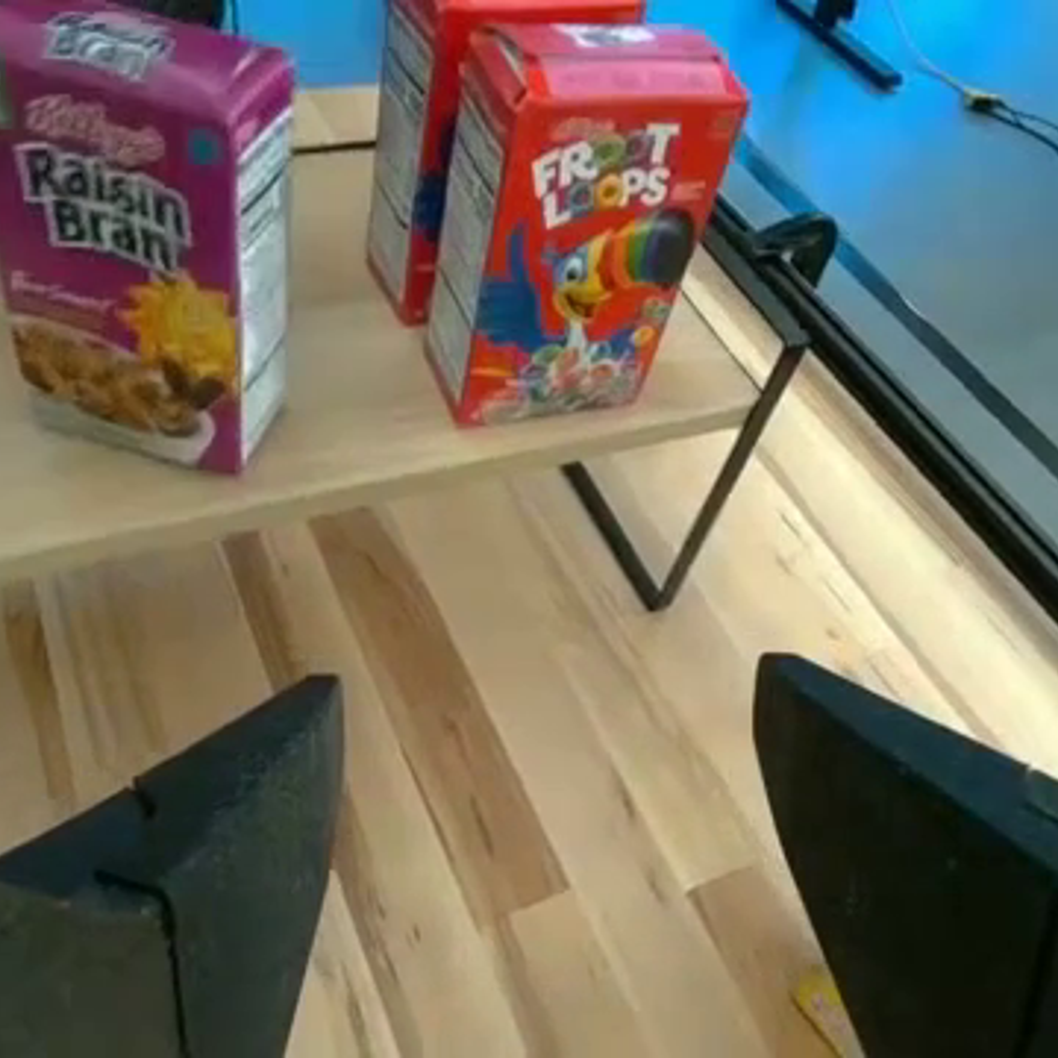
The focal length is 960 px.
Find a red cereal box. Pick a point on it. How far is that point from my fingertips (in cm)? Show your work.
Where the fingertips would meet: pixel (557, 693), depth ~ 10.9 cm
Red cereal box: pixel (606, 104), depth ~ 25.8 cm
Ahead = object depth - fingertip depth = 25.8 - 10.9 = 14.9 cm
Right of the fingertips ~ 2.8 cm
Down from the fingertips ~ -13.4 cm
Straight-line distance = sqrt(ahead**2 + right**2 + down**2) = sqrt(14.9**2 + 2.8**2 + (-13.4)**2) = 20.2 cm
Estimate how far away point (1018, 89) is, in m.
3.153
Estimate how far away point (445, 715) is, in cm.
43.6
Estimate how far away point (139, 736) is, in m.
0.410
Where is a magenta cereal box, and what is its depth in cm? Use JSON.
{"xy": [124, 104], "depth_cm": 22.1}
